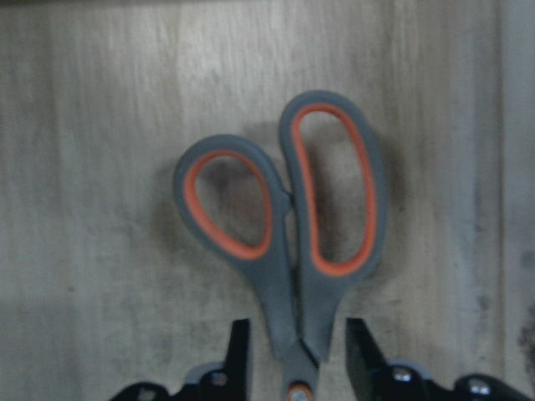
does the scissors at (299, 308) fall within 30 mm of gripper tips Yes.
